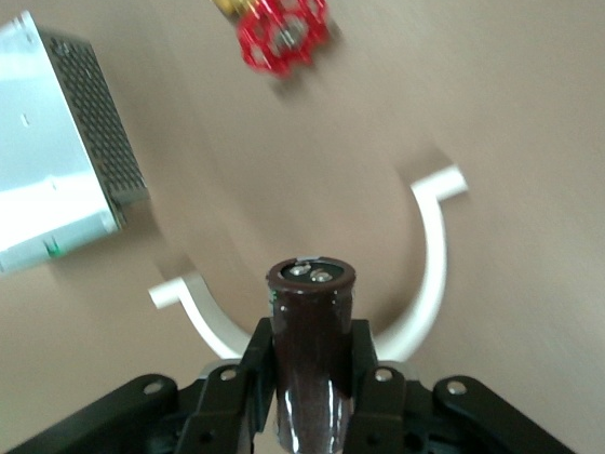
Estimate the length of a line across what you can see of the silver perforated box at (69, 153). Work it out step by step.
True span ≈ 13.0 cm
Endpoints: (69, 37), (69, 251)
Span in the image = 251 - 37 = 214 px
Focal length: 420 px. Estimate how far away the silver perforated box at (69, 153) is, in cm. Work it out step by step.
Depth = focal length * true span / span in the image = 420 * 13.0 / 214 = 25.5 cm
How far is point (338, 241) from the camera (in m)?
0.25
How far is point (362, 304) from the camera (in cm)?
25.2
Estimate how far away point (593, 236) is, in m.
0.22
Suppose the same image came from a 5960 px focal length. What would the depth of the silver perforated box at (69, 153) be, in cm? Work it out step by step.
Depth = focal length * true span / span in the image = 5960 * 13.0 / 214 = 362.1 cm
